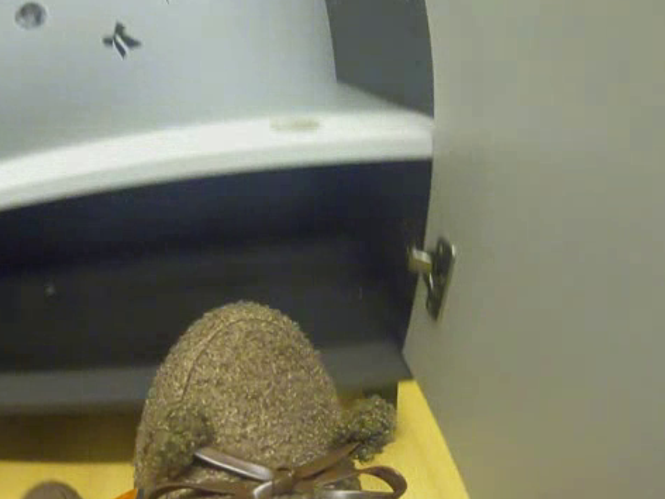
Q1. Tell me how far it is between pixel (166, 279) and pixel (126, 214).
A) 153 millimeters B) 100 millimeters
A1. B) 100 millimeters

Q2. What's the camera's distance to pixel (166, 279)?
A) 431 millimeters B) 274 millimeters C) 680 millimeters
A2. A) 431 millimeters

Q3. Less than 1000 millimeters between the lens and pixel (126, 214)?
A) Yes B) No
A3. A) Yes

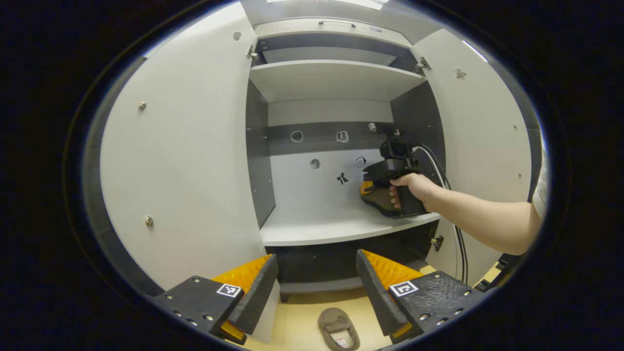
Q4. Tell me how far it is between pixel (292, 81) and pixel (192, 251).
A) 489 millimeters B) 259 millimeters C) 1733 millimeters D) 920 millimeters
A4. A) 489 millimeters

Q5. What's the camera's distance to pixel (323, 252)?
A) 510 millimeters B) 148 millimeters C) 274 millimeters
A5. A) 510 millimeters

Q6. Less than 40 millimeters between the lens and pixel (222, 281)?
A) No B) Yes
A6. A) No

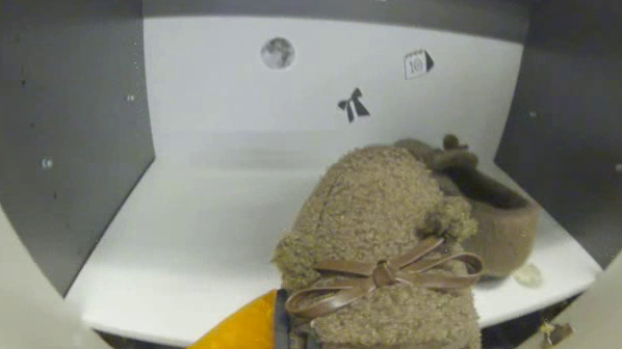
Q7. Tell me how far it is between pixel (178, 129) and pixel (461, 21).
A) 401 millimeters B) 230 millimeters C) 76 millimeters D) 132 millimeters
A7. A) 401 millimeters

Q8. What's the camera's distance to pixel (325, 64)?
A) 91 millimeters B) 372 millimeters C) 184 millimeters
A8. B) 372 millimeters

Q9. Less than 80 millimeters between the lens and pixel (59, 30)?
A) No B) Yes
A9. A) No

